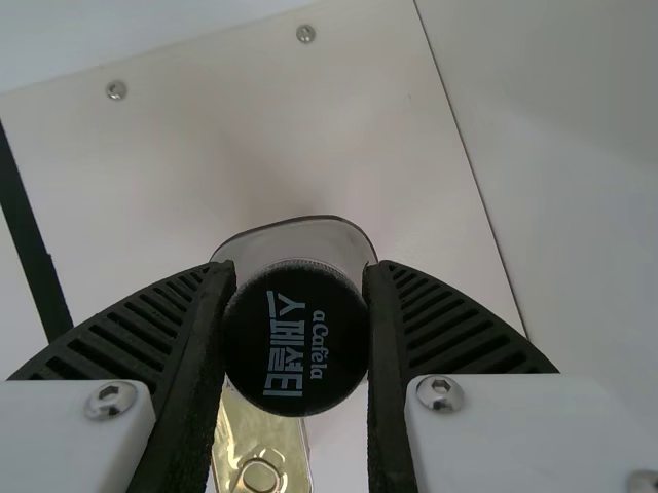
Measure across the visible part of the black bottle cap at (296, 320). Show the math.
Physical span ≈ 3.9 cm
Edge pixels: (296, 261), (296, 415)
Apparent span = 415 − 261 = 154 px
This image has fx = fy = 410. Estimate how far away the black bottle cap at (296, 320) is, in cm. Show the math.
Distance = focal length × physical span / apparent span = 410 × 3.9 / 154 = 10.4 cm
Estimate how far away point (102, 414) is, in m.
0.06
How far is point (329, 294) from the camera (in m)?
0.10
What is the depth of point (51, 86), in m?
0.27
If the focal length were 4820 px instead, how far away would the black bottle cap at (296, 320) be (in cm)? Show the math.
Distance = focal length × physical span / apparent span = 4820 × 3.9 / 154 = 122.1 cm
